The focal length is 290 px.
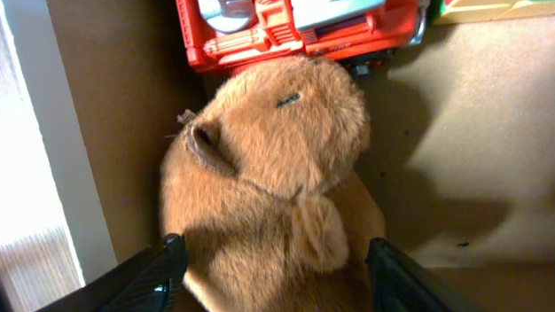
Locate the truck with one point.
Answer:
[295, 27]

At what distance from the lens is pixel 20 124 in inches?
8.41

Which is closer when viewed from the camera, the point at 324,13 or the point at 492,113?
the point at 324,13

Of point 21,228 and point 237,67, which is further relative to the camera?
point 21,228

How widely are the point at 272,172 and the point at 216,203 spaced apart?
20 millimetres

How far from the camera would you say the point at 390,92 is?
149 mm

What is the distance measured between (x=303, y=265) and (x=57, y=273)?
0.25m

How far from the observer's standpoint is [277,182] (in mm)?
89

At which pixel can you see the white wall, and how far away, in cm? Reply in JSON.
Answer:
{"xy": [30, 172], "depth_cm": 22.1}

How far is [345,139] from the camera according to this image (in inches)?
3.54

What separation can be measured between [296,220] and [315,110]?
3.4 centimetres

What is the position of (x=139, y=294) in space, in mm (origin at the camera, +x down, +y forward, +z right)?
(32, 66, -32)

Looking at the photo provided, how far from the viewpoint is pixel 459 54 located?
13.9cm

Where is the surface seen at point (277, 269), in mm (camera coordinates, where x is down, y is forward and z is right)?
(36, 91, 0)

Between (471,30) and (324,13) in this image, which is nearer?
(324,13)

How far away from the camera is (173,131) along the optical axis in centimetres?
12.3

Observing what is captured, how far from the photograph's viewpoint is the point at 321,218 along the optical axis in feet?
0.29

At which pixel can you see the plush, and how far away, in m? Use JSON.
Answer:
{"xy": [269, 163], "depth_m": 0.088}

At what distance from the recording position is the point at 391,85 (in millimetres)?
148

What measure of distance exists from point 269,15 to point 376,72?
7.2 cm
